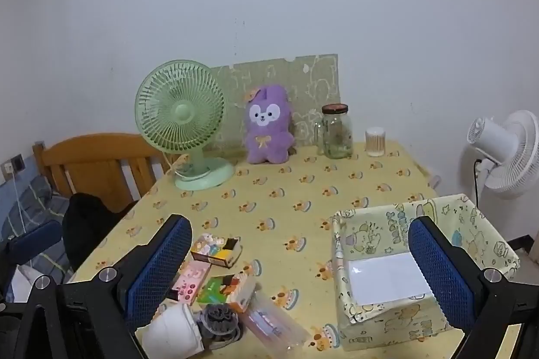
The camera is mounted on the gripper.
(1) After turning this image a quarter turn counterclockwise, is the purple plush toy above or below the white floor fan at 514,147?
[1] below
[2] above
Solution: 1
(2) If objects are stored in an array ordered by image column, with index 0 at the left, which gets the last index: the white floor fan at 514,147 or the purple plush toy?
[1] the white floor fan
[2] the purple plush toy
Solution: 1
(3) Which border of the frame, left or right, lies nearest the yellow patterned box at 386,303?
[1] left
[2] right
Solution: 2
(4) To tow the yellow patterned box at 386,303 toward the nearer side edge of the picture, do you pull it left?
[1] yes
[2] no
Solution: 2
